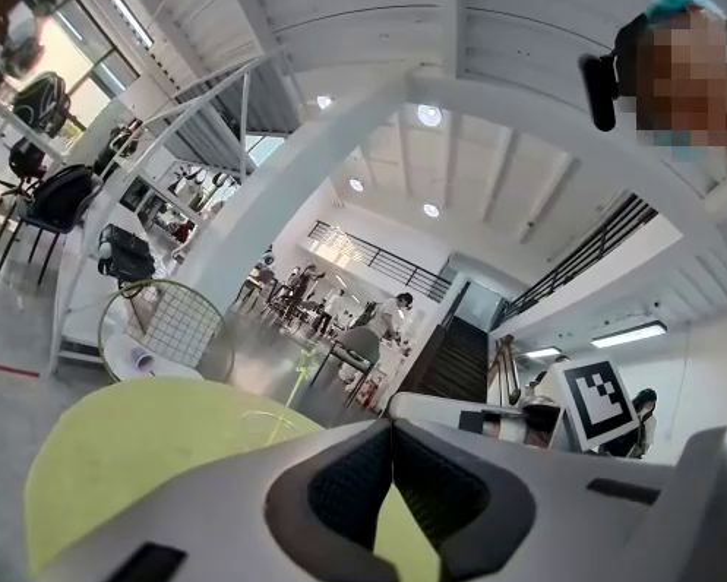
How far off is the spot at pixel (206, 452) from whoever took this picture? It's 23.6 centimeters away.
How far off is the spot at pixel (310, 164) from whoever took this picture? It's 110.1 centimeters away.
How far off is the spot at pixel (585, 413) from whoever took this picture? It's 8.8 centimeters away.
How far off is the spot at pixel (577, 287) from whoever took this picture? It's 197.6 centimeters away.
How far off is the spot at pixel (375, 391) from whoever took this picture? It's 240.0 centimeters away.
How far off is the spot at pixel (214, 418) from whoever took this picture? It's 31.5 centimeters away.
